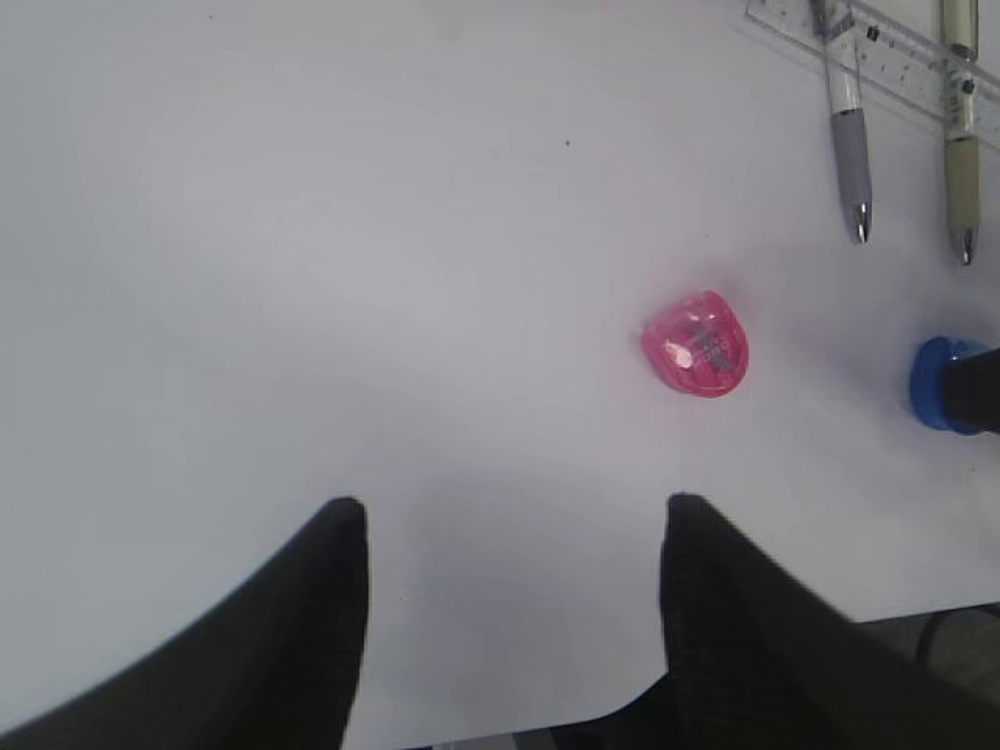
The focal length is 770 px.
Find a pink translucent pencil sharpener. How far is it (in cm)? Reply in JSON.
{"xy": [696, 350], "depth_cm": 31.2}
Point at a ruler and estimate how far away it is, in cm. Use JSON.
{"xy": [908, 66], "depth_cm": 33.6}
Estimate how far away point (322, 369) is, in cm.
30.2
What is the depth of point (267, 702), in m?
0.076
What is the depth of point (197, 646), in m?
0.078
